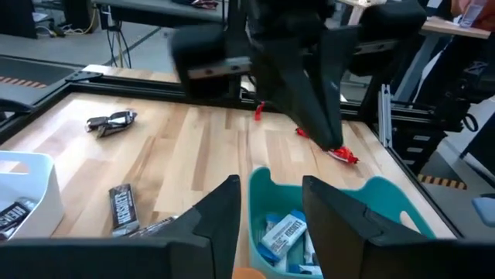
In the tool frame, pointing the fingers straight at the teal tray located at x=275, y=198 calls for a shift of 2.5 cm to the right and 13.9 cm down.
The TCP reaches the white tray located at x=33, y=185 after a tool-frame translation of 27.4 cm to the left, 9.8 cm down and 16.8 cm forward.
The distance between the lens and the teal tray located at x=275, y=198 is 35.1 cm.
